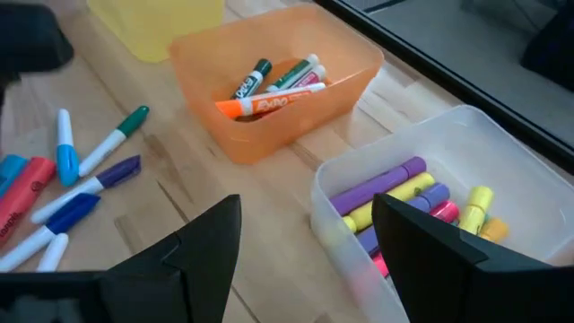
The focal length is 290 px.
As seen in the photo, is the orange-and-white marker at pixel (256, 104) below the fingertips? no
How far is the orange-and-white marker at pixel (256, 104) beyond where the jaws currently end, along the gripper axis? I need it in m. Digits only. 0.183
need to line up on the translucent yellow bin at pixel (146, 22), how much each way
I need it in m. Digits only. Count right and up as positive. -0.155, 0.084
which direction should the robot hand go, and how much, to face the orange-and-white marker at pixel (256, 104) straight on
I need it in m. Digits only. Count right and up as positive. -0.038, 0.007
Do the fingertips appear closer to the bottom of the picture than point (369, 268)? no
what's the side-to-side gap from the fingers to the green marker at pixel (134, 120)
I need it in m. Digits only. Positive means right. -0.155
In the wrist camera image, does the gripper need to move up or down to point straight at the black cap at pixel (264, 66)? up
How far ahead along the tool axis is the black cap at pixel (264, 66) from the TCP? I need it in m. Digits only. 0.261
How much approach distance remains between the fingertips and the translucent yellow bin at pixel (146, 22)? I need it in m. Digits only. 0.237
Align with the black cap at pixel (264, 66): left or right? left
